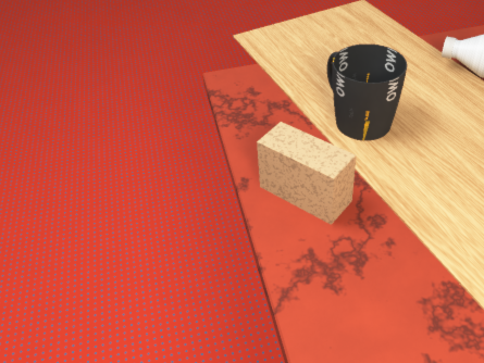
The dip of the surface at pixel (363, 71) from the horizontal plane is 85°.
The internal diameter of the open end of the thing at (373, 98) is 8.5 centimetres.
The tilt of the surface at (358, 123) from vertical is 7°.
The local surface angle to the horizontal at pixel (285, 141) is 0°.
